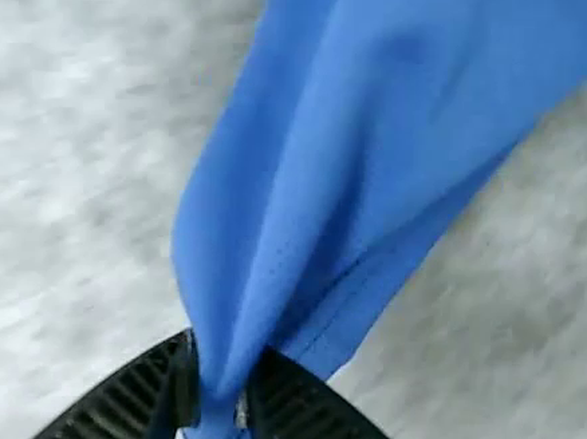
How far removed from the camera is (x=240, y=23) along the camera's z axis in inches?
6.21

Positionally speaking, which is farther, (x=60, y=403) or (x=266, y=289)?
(x=60, y=403)

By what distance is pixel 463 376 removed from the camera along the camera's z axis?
18.8cm

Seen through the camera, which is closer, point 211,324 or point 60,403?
point 211,324

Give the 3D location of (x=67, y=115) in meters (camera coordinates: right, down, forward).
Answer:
(-0.060, -0.028, 0.160)

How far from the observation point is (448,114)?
14.6 centimetres

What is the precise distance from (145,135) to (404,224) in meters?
0.072

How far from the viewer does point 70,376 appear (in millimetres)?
182

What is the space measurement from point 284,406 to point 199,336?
32mm

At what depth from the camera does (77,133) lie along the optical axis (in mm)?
162

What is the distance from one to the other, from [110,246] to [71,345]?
0.035 metres

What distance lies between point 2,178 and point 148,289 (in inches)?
2.01

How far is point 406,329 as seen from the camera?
183mm

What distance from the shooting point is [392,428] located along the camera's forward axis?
0.193 metres

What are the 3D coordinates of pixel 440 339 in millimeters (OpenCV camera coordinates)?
(43, 36, 184)

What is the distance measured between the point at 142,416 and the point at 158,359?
0.067 feet

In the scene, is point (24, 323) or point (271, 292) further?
point (24, 323)

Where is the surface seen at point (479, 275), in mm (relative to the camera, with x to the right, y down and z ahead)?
(52, 16, 178)

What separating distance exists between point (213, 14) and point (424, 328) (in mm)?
106

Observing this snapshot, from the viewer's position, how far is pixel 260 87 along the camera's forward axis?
0.474ft

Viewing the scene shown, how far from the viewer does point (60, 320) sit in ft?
0.580
